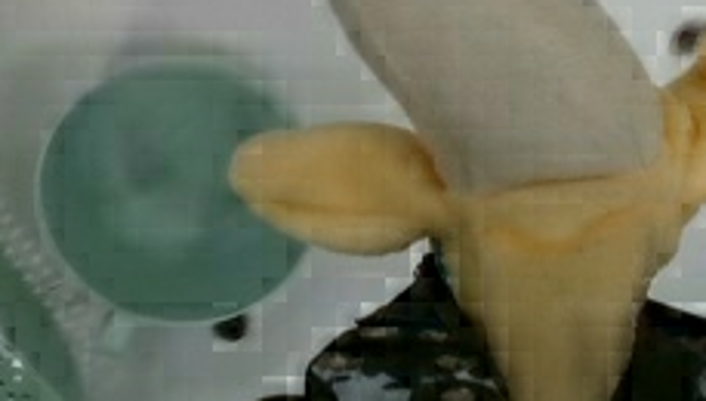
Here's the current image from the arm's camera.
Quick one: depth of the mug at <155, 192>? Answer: Roughly 44.5 centimetres.
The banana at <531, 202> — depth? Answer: About 16.5 centimetres from the camera.
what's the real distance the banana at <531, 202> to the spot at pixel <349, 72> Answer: Just about 29.0 centimetres.
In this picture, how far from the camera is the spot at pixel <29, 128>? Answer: Approximately 44.1 centimetres.
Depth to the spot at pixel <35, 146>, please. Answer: It's about 44.1 centimetres away.
